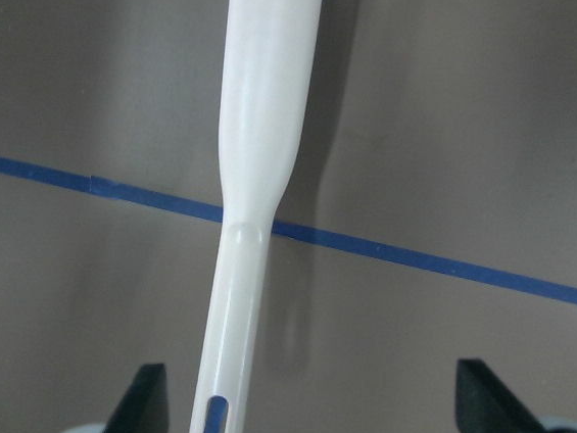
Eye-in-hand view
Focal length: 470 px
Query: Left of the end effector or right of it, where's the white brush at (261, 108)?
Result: left
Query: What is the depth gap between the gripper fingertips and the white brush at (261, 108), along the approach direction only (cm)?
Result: 5.6 centimeters
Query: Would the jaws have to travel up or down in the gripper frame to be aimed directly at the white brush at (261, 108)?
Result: up
